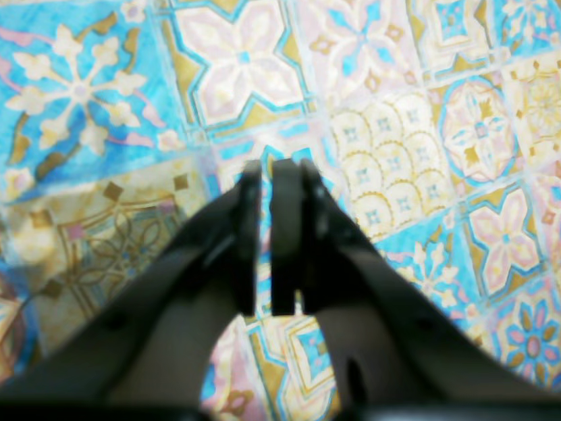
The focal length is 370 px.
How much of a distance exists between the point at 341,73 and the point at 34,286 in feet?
0.70

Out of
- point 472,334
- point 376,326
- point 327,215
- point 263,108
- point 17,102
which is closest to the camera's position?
point 376,326

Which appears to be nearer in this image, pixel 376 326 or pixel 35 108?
pixel 376 326

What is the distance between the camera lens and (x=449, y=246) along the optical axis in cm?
27.2

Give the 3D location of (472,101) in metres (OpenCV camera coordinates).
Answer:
(0.153, -0.087, 0.289)

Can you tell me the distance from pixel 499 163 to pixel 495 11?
0.429 feet

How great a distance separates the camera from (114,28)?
0.617ft

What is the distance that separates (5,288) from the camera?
0.538ft

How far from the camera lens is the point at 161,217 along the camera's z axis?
0.625 feet

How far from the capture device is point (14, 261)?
0.17 meters

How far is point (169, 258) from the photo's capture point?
8.1 centimetres

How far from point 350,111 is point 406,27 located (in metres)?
0.08

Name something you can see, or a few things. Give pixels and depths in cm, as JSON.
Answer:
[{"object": "patterned cloth", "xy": [111, 95], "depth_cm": 18.6}]

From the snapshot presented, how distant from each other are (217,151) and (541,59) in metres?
0.32

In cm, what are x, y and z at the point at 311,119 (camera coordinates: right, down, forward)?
(2.0, -5.8, 23.3)

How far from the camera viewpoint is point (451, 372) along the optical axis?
0.05 metres

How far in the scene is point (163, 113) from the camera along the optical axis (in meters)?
0.20
